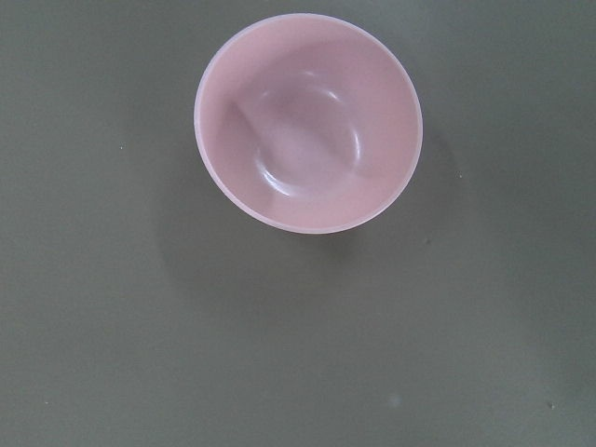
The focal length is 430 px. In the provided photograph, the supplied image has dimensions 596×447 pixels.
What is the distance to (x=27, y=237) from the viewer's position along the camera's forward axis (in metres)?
0.270

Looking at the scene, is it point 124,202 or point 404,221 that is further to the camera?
point 404,221

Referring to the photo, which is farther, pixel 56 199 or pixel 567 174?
pixel 567 174

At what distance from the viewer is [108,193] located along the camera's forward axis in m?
0.281

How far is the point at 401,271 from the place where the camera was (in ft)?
0.990

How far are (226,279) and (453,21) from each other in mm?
259

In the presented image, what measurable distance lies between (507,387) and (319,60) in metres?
0.259

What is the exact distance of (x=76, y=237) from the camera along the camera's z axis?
0.274 metres

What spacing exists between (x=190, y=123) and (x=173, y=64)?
43 millimetres

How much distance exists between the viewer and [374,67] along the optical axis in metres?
0.275

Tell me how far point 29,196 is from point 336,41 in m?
0.218

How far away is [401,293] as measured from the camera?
299 mm

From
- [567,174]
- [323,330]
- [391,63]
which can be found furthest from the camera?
[567,174]

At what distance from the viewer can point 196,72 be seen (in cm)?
30.0

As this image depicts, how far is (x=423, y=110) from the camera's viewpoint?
32.1 cm

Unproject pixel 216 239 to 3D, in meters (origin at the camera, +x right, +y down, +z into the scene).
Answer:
(-0.054, 0.009, 0.287)

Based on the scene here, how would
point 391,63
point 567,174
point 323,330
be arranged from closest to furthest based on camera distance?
point 391,63, point 323,330, point 567,174

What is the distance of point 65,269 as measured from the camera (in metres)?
0.270

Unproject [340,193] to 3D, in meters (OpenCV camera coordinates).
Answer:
(0.028, -0.022, 0.291)

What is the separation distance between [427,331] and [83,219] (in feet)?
0.787

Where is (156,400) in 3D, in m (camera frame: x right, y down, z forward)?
(-0.088, 0.108, 0.268)

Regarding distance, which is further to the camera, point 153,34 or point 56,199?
point 153,34

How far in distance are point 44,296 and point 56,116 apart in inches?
4.57
